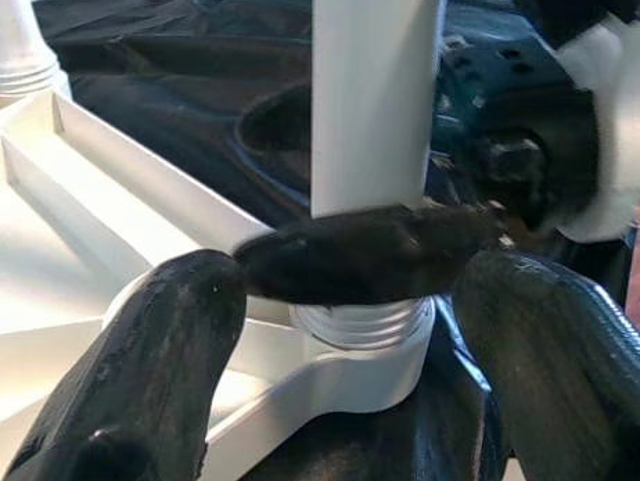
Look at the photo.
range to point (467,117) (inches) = 6.2
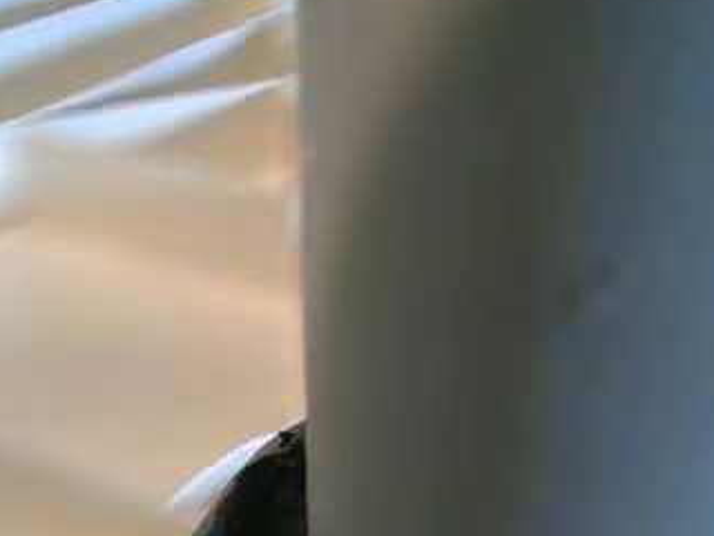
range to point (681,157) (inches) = 1.7
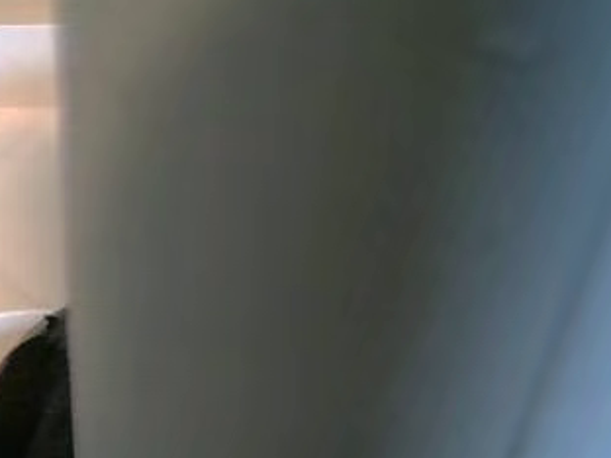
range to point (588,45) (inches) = 1.7
